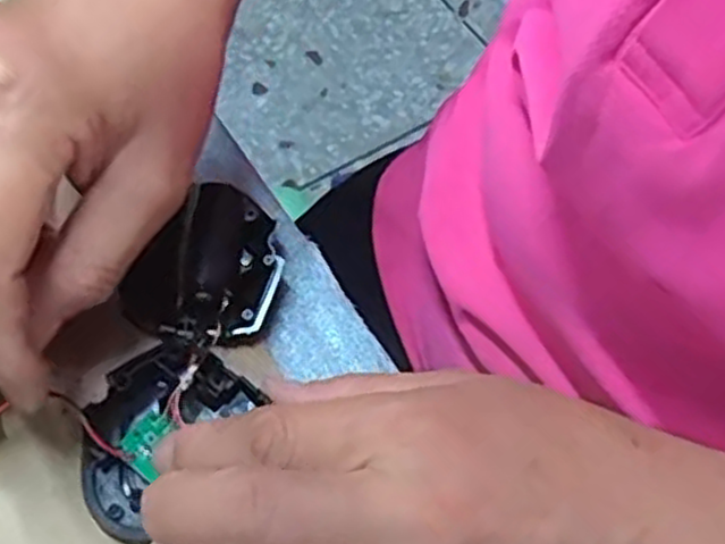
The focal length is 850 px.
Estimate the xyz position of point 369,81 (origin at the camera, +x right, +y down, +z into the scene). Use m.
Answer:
(0.006, -0.279, 1.268)

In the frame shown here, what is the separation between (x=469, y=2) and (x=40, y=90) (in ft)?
4.06

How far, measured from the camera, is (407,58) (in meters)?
1.29

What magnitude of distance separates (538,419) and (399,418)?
3.6 centimetres

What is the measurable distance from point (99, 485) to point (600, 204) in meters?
0.17

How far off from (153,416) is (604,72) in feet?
0.54

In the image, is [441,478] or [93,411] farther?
[93,411]

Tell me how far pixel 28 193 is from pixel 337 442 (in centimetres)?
9.8

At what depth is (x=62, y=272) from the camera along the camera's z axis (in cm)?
22.5

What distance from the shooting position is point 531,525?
21.0 centimetres

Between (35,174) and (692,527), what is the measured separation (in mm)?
181

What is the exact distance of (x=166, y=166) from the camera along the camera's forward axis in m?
0.23

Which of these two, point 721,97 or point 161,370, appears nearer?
point 721,97

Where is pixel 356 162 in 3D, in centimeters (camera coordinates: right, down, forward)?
(-1.2, -15.6, 124.1)

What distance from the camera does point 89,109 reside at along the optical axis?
0.20 metres

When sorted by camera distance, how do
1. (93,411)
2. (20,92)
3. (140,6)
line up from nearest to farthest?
1. (20,92)
2. (140,6)
3. (93,411)

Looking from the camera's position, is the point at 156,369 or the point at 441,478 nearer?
the point at 441,478

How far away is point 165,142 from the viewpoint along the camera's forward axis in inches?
8.81

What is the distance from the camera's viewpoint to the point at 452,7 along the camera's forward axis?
133.7cm

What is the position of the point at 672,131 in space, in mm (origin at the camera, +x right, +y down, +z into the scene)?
(72, -33, 208)

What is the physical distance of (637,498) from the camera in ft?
0.72

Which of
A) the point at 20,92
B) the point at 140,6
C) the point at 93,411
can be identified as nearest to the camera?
the point at 20,92

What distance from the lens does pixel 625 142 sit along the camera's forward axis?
219mm
